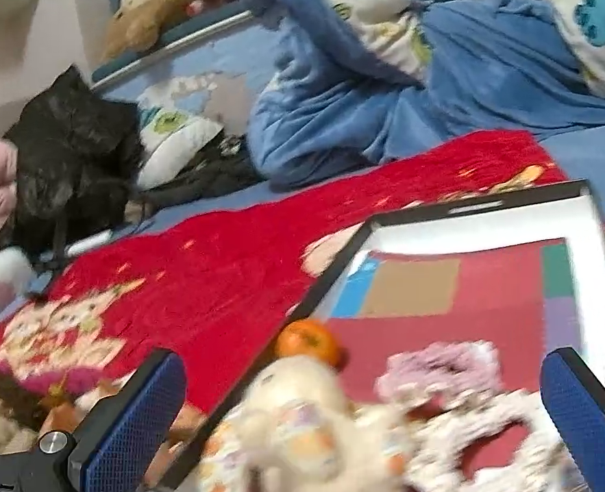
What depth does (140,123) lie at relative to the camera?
1.32 metres

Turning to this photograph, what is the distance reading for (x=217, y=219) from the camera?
719 millimetres

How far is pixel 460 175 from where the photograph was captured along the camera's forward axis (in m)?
0.53

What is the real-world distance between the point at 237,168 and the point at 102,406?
0.98 m

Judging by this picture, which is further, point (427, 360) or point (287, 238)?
point (287, 238)

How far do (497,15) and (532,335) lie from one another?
722 millimetres

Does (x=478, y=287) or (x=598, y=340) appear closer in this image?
(x=598, y=340)

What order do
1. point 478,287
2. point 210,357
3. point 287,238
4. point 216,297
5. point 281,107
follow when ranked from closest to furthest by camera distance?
point 478,287 → point 210,357 → point 216,297 → point 287,238 → point 281,107

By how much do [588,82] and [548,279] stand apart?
56.4 cm

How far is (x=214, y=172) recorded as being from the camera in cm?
106.3

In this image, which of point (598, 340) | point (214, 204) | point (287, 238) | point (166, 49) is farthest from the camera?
point (166, 49)

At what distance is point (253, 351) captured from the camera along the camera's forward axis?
0.34 metres

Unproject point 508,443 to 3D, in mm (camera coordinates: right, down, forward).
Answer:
(90, 91, 160)

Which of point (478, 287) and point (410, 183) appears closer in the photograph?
point (478, 287)

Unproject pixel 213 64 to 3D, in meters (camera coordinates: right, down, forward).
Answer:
(-0.309, -0.593, 1.286)

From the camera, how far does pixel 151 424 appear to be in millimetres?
92

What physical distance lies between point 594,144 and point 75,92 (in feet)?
4.93

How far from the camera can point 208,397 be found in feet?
0.98

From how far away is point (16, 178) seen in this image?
3.252ft

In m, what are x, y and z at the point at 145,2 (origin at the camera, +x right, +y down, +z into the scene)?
(-0.612, -0.878, 1.297)

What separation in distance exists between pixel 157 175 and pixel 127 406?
1216 mm

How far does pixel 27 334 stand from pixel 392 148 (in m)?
0.70

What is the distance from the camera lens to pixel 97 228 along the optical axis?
1047 millimetres
